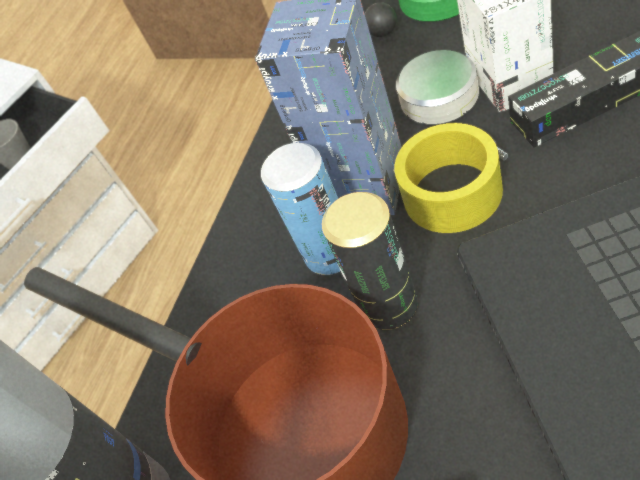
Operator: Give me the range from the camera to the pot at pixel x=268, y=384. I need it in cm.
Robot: About 63.6 cm.
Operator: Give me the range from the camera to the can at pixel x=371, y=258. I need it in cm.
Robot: About 55.2 cm.
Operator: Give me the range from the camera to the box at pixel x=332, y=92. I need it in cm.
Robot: About 59.3 cm.
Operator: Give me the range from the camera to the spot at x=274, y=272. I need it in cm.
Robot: About 71.3 cm.
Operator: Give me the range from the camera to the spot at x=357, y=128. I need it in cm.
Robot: About 62.2 cm.
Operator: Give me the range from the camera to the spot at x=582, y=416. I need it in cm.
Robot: About 53.6 cm.
